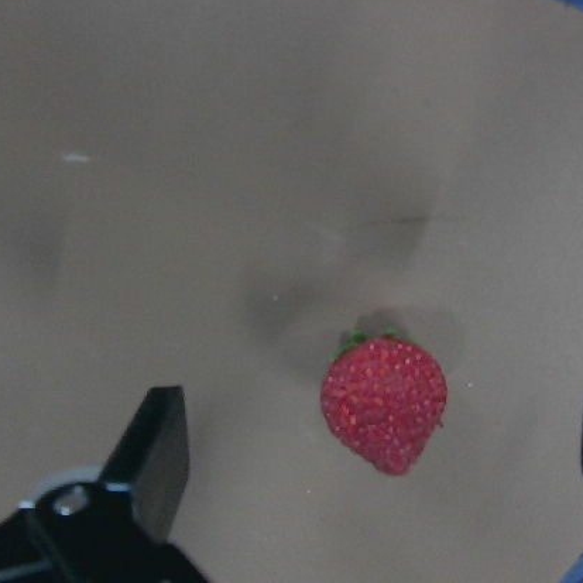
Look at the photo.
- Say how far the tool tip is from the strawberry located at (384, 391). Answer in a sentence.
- The strawberry located at (384, 391) is located 0.6 centimeters from the end effector's fingertips.
